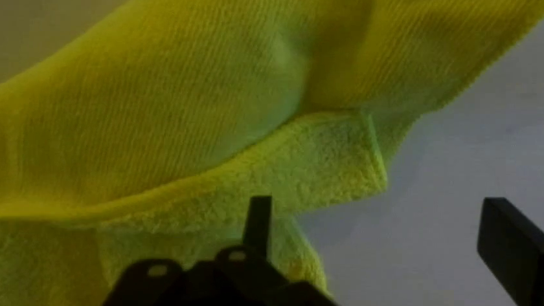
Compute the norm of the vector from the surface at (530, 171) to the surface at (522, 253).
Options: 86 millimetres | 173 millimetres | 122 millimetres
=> 122 millimetres
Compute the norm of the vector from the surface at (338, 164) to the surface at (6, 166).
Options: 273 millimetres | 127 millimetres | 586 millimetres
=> 127 millimetres
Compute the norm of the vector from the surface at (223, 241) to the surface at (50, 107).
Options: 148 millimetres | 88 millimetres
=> 88 millimetres
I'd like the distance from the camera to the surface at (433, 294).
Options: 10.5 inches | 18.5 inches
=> 10.5 inches
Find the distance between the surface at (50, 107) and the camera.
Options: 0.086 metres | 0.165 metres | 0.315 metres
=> 0.165 metres
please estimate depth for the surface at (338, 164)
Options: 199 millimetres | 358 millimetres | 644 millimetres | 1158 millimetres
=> 199 millimetres
